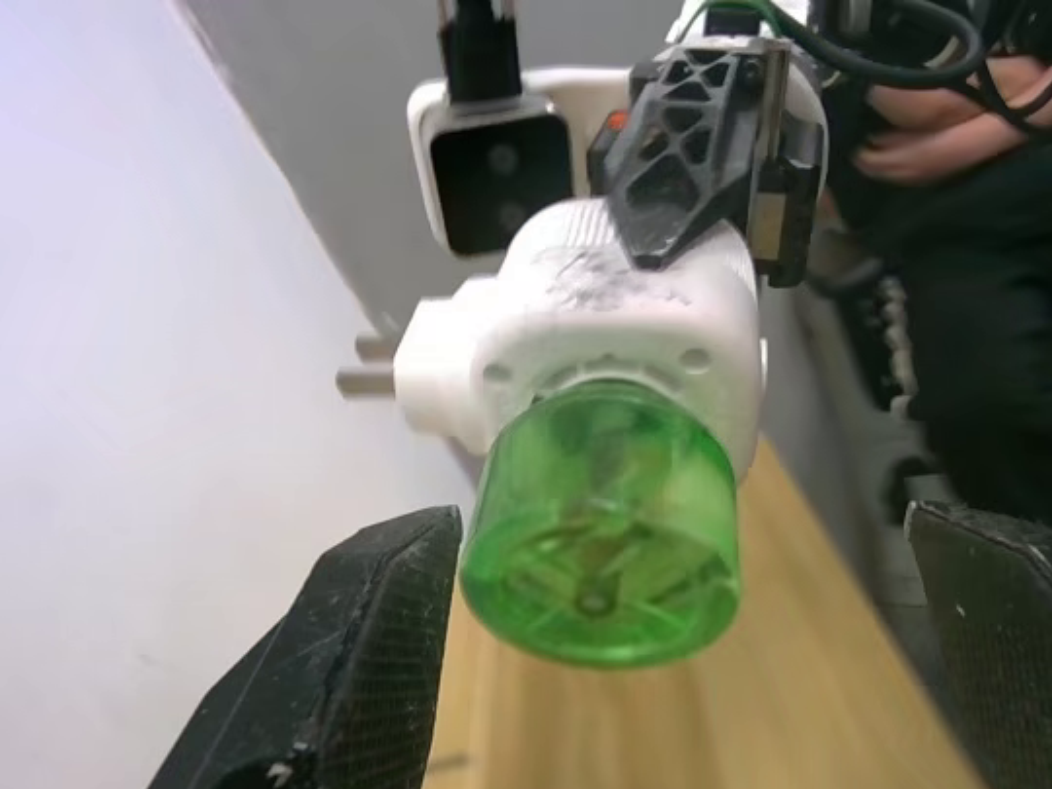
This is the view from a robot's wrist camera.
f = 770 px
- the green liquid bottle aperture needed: 3 cm
